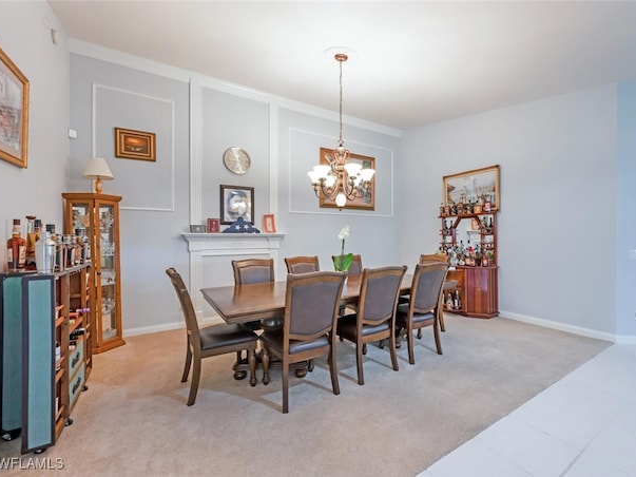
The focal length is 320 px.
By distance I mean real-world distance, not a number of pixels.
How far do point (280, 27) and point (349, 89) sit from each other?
158 cm

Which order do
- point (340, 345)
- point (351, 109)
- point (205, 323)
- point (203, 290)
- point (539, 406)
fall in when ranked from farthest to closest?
point (351, 109) > point (205, 323) > point (340, 345) > point (203, 290) > point (539, 406)

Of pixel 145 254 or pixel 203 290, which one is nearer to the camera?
pixel 203 290

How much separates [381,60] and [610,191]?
3.20 metres

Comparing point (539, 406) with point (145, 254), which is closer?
point (539, 406)

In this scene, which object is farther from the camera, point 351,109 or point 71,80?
point 351,109

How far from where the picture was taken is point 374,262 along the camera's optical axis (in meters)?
6.02

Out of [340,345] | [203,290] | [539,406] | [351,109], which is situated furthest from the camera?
[351,109]

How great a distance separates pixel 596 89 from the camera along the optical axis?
3.97m

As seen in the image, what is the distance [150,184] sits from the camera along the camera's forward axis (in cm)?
389

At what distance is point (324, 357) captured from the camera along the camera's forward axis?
3.25m

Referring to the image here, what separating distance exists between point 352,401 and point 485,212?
3.83m

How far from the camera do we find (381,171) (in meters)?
6.08

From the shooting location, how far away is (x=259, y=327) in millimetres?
3101

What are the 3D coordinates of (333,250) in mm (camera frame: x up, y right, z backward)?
(-208, 272, -5446)

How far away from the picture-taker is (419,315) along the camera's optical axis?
10.4 ft

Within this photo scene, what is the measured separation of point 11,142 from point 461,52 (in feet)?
13.1

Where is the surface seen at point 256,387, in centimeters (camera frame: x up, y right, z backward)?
(-121, -50, -261)

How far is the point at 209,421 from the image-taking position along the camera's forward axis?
7.03 ft

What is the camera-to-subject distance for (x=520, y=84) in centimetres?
407

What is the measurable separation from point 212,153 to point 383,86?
246cm

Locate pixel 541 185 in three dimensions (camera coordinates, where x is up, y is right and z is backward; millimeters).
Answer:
(745, 3135, -4441)

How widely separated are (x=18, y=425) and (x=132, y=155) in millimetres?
2808
